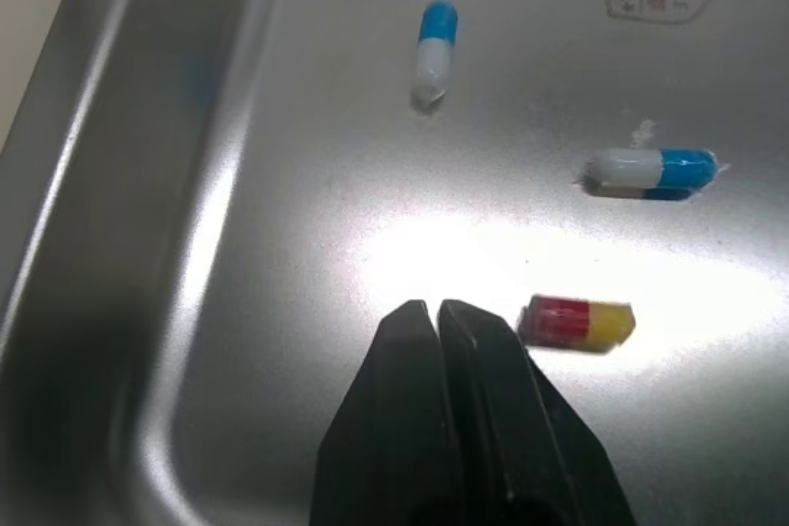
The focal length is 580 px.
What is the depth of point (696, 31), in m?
0.13
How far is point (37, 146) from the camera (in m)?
0.09
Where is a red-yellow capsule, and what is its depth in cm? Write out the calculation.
Pixel: (577, 322)
Opposite edges: (521, 320), (633, 330)
Apparent span = √((633 − 521)² + (330 − 320)²) = 112 px
Physical span ≈ 2.0 cm
Distance = focal length × physical span ÷ apparent span = 580 × 2.0 ÷ 112 = 10.4 cm
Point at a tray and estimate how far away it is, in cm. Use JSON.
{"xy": [65, 206], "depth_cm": 9.0}
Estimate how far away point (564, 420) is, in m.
0.07
